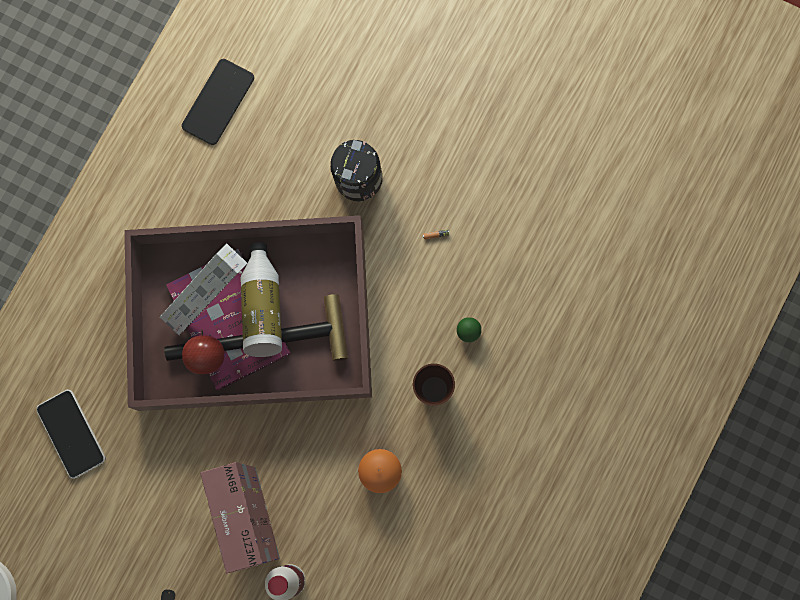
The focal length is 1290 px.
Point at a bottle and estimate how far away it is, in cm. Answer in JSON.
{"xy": [285, 582], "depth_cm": 199.0}
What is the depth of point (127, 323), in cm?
214.9
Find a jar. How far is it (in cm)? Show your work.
Location: (356, 170)
Opposite edges: (333, 178), (379, 162)
Size in the image = sqrt((379 - 333)**2 + (178 - 162)**2) = 49 px
Actual size ~ 8.1 cm
Depth = focal length * actual size / size in the image = 1290 * 8.1 / 49 = 213.2 cm
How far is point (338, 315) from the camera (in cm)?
218.6
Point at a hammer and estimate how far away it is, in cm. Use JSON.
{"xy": [294, 333], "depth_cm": 218.2}
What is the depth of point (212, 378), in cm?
218.3
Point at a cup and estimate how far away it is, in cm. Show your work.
Location: (433, 384)
Opposite edges: (413, 384), (454, 384)
Size in the image = 454 - 413 = 41 px
Actual size ~ 6.8 cm
Depth = focal length * actual size / size in the image = 1290 * 6.8 / 41 = 214.0 cm
